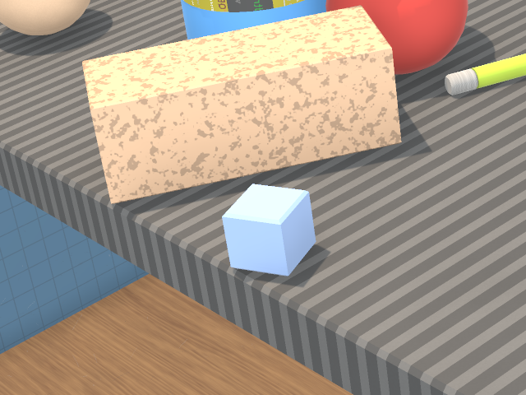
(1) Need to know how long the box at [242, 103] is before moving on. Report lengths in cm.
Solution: Approximately 13.4 cm.
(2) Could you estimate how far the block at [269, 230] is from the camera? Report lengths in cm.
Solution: 53.2 cm.
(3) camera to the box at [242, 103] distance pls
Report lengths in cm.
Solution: I'd estimate 60.1 cm.
